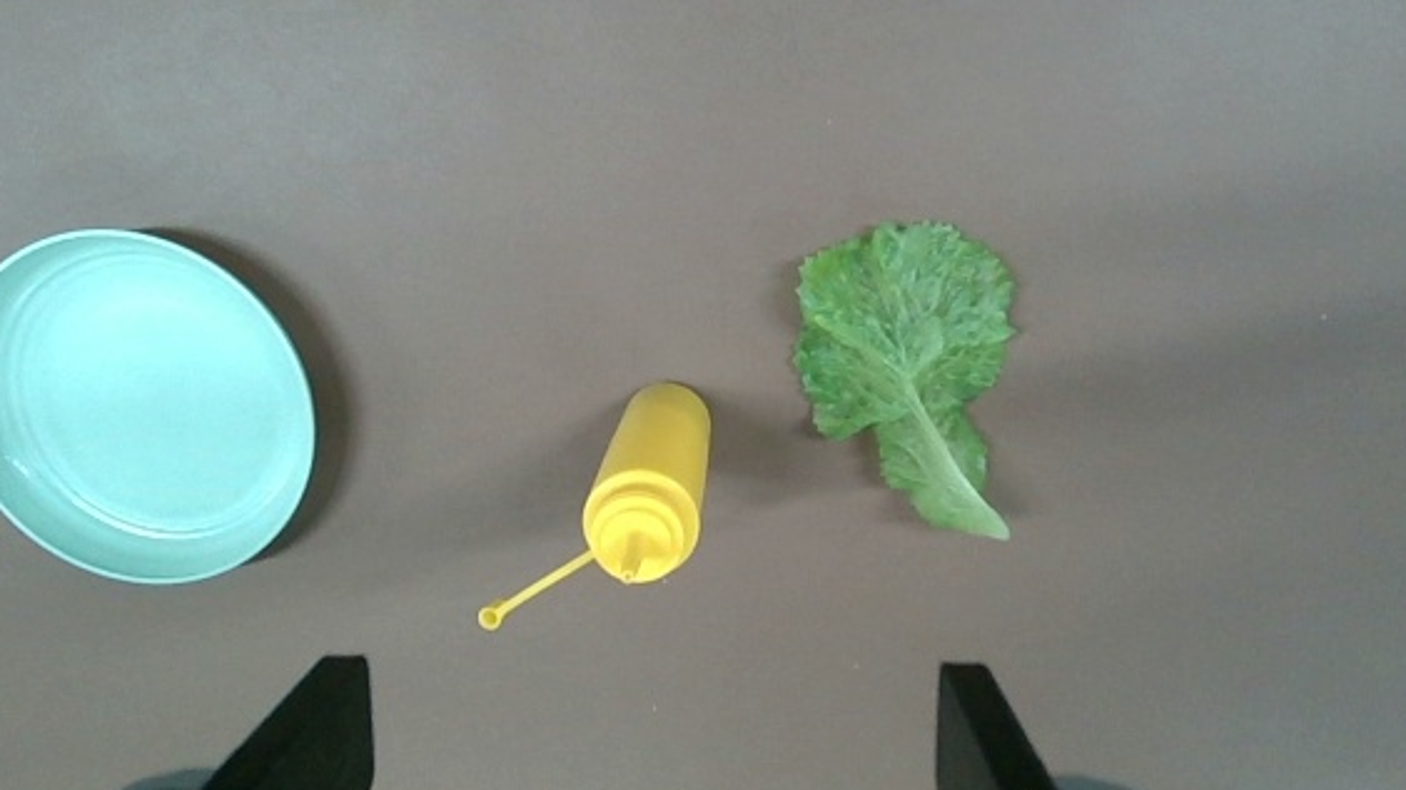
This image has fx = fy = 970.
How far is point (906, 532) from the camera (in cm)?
53.5
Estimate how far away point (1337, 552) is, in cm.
52.7
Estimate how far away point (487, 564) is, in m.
0.551
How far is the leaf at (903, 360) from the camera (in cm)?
50.7
